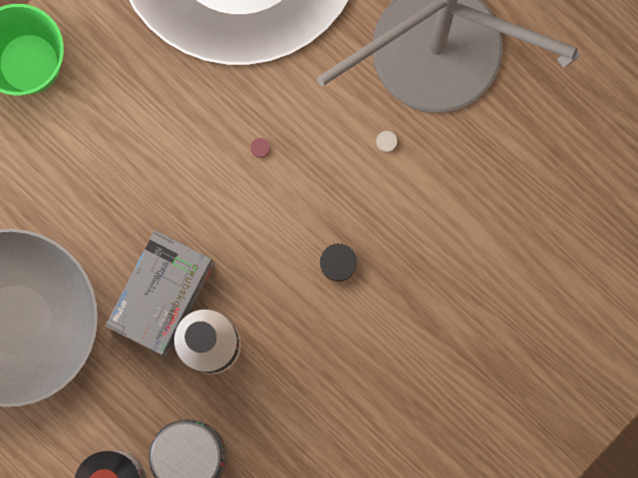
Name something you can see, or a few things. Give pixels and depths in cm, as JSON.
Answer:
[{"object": "cap", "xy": [259, 147], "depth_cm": 288.6}, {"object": "box", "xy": [159, 293], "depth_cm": 281.5}]

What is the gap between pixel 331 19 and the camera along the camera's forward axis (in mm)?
2888

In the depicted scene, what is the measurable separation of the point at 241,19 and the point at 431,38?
0.196m

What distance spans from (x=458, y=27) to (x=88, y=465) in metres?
0.588

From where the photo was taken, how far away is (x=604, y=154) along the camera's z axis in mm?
2897

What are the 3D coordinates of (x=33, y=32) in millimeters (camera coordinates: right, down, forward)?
(-294, -213, 2894)

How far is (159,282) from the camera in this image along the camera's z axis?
9.239 ft

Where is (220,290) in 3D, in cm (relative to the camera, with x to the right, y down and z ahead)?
(-10.1, 5.3, 289.0)

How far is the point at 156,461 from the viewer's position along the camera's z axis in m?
2.774

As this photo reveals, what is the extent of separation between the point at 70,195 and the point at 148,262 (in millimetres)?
135

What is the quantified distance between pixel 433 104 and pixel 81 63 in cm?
36.6

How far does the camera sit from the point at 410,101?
2.888 metres

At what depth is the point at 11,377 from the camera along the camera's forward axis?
2.869 metres

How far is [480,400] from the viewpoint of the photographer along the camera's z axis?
288.0 cm

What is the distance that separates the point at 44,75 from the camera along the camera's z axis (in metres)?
2.903
